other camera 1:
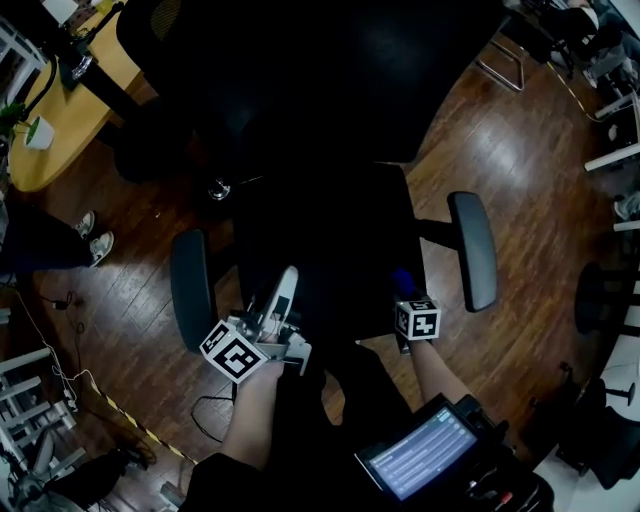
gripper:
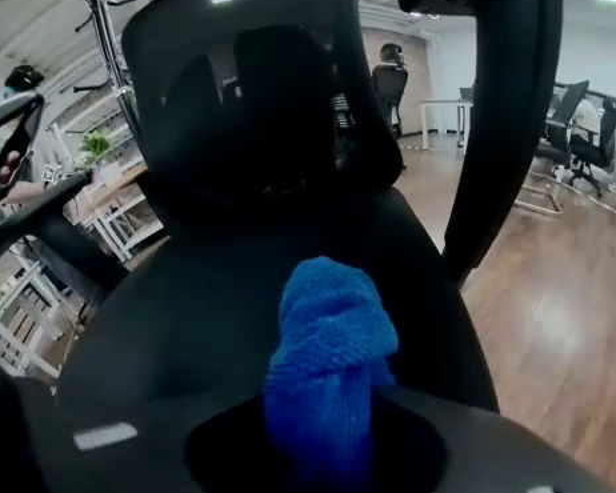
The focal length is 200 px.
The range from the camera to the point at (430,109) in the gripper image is 312.2 centimeters.
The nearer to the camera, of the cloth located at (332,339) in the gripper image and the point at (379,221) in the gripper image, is the cloth located at (332,339) in the gripper image.
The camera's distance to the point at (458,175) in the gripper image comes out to 163.3 centimeters.
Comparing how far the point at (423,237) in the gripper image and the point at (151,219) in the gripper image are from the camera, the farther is the point at (151,219) in the gripper image.
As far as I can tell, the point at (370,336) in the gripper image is 5.6 centimeters from the camera.
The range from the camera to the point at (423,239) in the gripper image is 21.8 centimeters.
